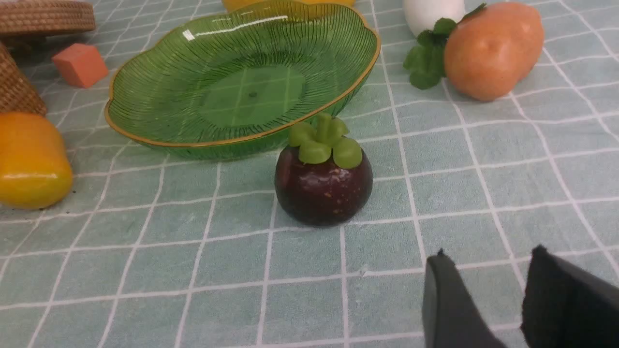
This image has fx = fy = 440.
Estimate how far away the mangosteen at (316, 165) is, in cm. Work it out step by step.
Physical size: about 6.7 cm
Edges: (298, 123), (342, 222)
Apparent size = sqrt((342 - 298)^2 + (222 - 123)^2) = 108 px
Depth = focal length * physical size / apparent size = 440 * 6.7 / 108 = 27.3 cm
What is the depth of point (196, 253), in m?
0.29
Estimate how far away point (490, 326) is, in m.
0.22
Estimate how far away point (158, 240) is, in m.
0.31
